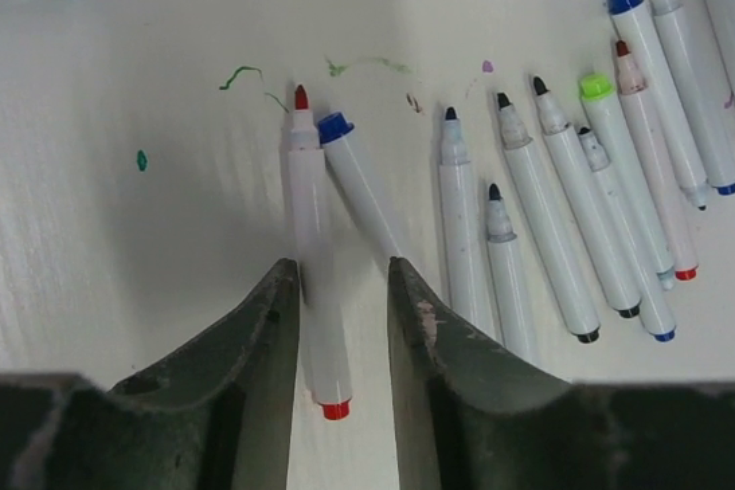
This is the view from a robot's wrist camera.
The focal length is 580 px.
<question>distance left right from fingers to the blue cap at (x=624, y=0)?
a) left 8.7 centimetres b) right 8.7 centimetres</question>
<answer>b</answer>
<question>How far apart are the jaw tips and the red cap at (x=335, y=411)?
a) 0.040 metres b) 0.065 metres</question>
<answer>a</answer>
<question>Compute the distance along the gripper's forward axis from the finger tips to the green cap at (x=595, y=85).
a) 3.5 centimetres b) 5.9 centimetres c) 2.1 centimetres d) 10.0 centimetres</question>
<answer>b</answer>
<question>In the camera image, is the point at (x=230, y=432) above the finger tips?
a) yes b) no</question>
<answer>b</answer>
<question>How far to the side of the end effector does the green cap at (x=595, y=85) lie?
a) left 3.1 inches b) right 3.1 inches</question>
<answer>b</answer>
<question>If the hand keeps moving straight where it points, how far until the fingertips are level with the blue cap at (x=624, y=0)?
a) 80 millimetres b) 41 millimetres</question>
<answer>a</answer>
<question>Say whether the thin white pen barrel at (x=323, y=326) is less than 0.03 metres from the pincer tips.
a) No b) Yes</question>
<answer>b</answer>
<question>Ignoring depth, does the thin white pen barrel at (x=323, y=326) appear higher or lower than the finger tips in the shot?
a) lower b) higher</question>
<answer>a</answer>
